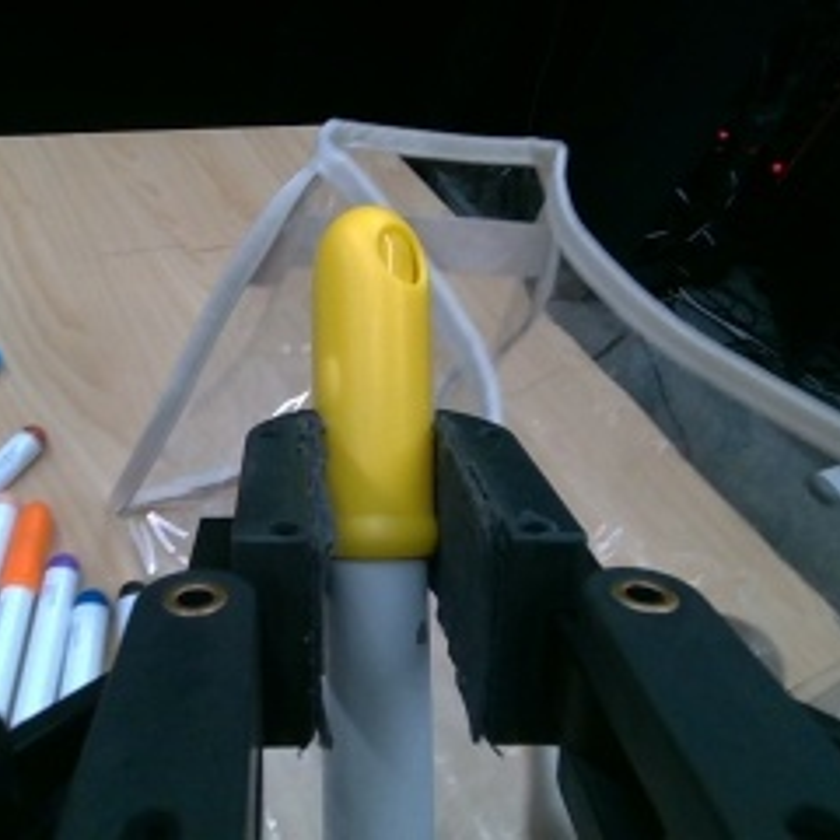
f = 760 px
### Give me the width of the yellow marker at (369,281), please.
1.8 centimeters

